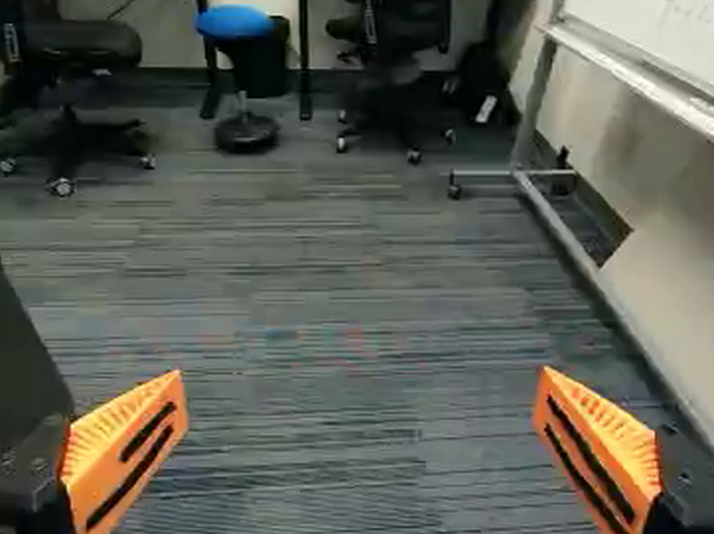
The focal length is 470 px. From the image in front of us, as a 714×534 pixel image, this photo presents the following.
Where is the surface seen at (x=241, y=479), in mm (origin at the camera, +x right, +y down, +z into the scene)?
(-263, 485, 1050)

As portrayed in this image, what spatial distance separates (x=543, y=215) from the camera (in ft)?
5.946

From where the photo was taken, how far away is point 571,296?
5.232 ft

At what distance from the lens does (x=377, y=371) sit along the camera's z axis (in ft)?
4.291

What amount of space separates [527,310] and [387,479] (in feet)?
2.483

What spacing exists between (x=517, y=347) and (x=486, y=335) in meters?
0.096

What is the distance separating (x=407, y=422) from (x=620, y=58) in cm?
118.0

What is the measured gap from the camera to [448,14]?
2.226 metres

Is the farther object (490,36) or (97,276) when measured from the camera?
(490,36)

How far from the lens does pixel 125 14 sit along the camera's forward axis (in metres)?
2.836

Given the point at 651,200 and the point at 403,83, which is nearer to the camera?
the point at 651,200

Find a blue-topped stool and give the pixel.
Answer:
(245,52)

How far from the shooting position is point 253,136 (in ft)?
7.639

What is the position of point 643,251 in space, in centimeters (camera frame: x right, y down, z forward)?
(88.1, -4.8, 145.4)

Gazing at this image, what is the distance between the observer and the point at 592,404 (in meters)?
0.150

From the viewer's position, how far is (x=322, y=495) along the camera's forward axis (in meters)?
1.030

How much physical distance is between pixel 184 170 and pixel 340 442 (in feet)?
5.143

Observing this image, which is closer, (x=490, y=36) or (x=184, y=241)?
(x=184, y=241)
